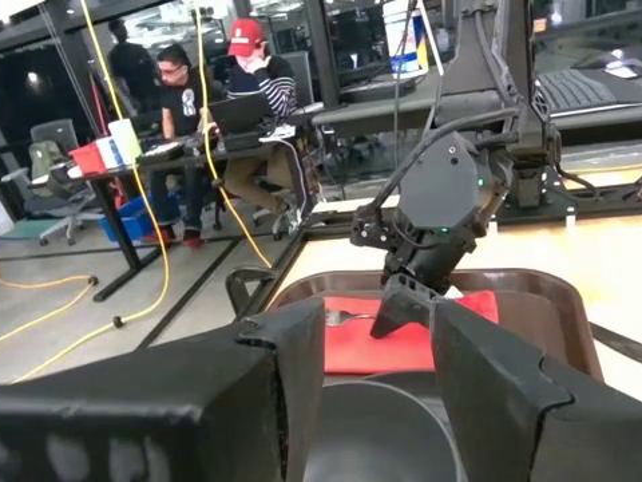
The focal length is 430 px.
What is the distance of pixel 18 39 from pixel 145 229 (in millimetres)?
1816

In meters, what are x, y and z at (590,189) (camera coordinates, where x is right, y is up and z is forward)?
(0.396, 0.076, 0.628)

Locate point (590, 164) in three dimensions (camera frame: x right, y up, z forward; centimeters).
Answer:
(48.1, 13.7, 76.2)

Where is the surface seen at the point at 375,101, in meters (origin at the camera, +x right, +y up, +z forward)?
(0.126, 0.324, 1.004)

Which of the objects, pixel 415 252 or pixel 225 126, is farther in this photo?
pixel 225 126

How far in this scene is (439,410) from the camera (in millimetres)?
364

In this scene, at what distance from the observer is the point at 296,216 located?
2576 millimetres

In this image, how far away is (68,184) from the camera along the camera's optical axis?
2196 millimetres

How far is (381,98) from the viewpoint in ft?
3.34

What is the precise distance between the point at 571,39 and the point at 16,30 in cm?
404.6

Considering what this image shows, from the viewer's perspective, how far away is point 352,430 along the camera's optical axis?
1.039 feet

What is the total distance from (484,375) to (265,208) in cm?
256.0

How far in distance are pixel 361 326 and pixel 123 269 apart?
104.41 inches

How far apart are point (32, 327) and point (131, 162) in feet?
3.76

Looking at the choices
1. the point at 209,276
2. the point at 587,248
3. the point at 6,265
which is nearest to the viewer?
the point at 587,248

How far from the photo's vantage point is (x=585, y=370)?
0.37 metres

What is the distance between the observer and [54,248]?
11.337ft

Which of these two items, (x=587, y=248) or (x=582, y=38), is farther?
(x=582, y=38)

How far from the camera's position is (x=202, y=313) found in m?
2.13

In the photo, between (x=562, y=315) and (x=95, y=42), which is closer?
(x=562, y=315)

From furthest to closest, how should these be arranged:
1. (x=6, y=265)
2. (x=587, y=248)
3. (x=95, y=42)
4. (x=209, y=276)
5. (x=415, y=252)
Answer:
(x=6, y=265)
(x=95, y=42)
(x=209, y=276)
(x=587, y=248)
(x=415, y=252)

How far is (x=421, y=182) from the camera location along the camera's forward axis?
386mm

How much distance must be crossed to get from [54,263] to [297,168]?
2.24 metres
